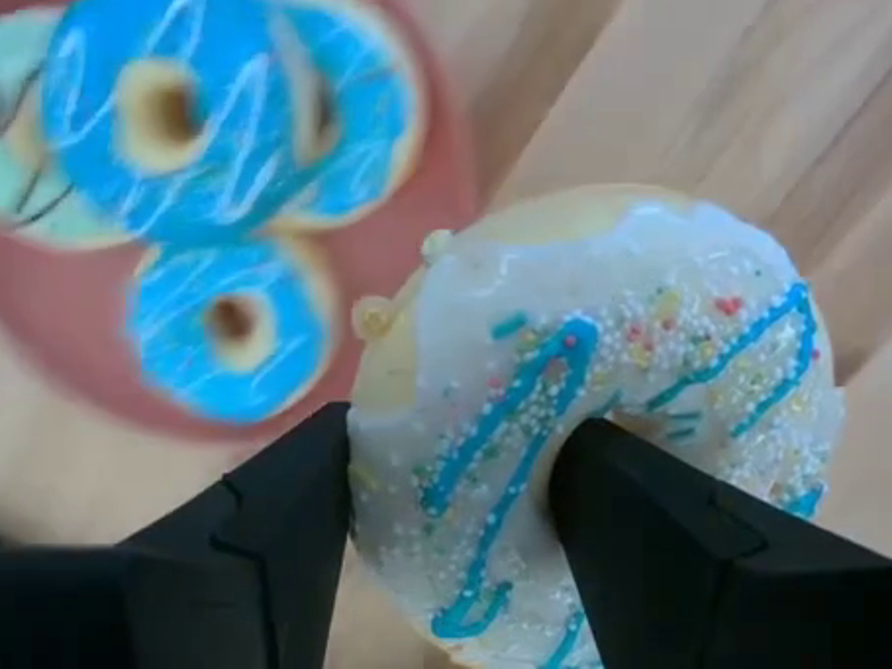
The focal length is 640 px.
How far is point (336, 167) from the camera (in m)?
0.215
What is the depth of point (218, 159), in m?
0.188
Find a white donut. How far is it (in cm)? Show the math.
Pixel: (612, 305)
Opposite edges: (365, 560), (786, 259)
Span in the image = √((786 − 365)² + (560 − 259)²) = 518 px
Actual span ≈ 7.6 cm
Depth = focal length × actual span / span in the image = 640 × 7.6 / 518 = 9.4 cm
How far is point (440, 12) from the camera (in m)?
0.233
